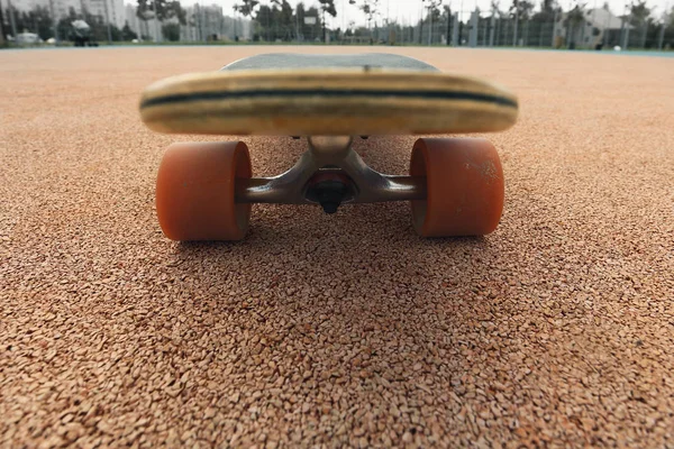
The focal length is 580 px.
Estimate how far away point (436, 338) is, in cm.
31.9
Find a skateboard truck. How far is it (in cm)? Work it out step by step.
Pixel: (330, 181)
Endpoints: (236, 181), (425, 179)
Span in the image = sqrt((425 - 236)^2 + (181 - 179)^2) = 189 px
Real span ≈ 12.7 cm
Distance from the camera = focal length * real span / span in the image = 580 * 12.7 / 189 = 39.0 cm
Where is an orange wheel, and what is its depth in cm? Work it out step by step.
Pixel: (202, 191)
Endpoints: (194, 239), (211, 143)
Span in the image = sqrt((211 - 194)^2 + (239 - 143)^2) = 97 px
Real span ≈ 6.6 cm
Distance from the camera = focal length * real span / span in the image = 580 * 6.6 / 97 = 39.5 cm
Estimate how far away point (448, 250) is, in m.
0.407
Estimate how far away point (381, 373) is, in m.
0.296
